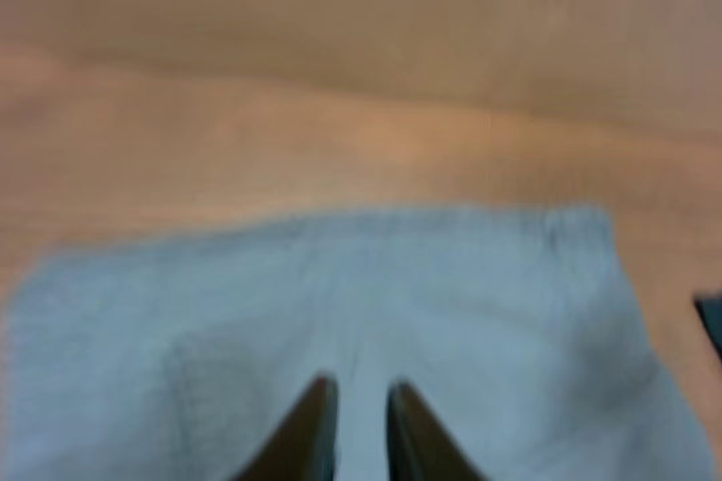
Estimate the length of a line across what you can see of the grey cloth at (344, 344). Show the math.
Physical span ≈ 54.8 cm
Opposite edges: (7, 344), (647, 344)
Apparent span = 647 - 7 = 640 px
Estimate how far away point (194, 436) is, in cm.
30.1
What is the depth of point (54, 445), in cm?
27.8
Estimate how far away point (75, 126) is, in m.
0.363
